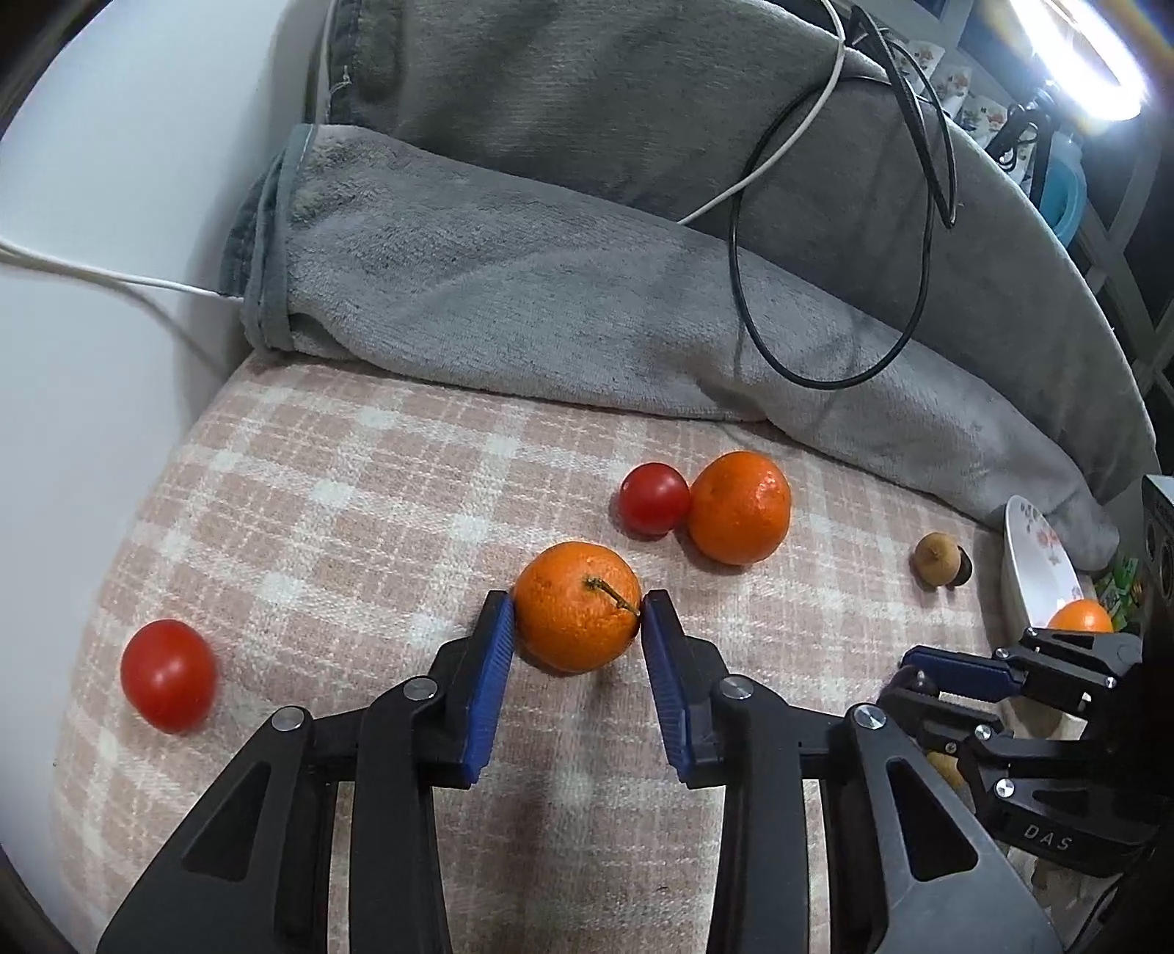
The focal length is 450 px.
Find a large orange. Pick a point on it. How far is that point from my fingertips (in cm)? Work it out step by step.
Where the fingertips would meet: at (577, 605), depth ≈ 13.1 cm
Large orange: at (577, 597), depth ≈ 11.2 cm
Forward = object depth - fingertip depth = 11.2 - 13.1 = -1.9 cm
Right of the fingertips ≈ 0.0 cm
Down from the fingertips ≈ -0.7 cm
Straight-line distance = √(forward² + right² + down²) = √((-1.9)² + 0.0² + (-0.7)²) = 2.0 cm
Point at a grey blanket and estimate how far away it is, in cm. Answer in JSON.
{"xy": [389, 253], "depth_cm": 15.1}
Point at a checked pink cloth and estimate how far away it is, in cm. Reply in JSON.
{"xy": [332, 525], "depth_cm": 13.2}
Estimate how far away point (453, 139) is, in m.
0.16
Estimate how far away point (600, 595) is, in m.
0.11
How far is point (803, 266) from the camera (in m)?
0.19
